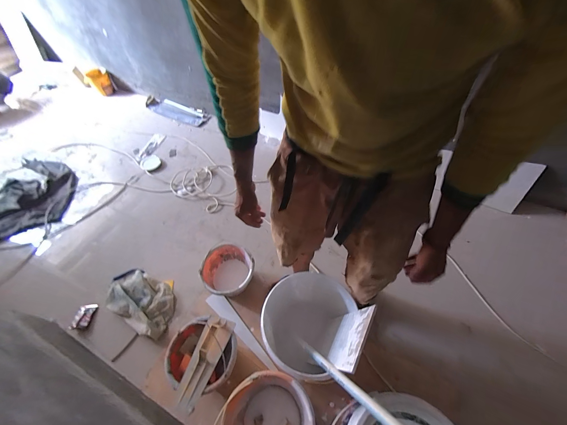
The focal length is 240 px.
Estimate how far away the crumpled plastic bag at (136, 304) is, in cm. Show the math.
Endpoints: (109, 285), (173, 316)
True span ≈ 33.8 cm
Apparent span = √((173 − 109)² + (316 − 285)²) = 71 px
Depth = focal length × true span / apparent span = 240 × 33.8 / 71 = 114.3 cm
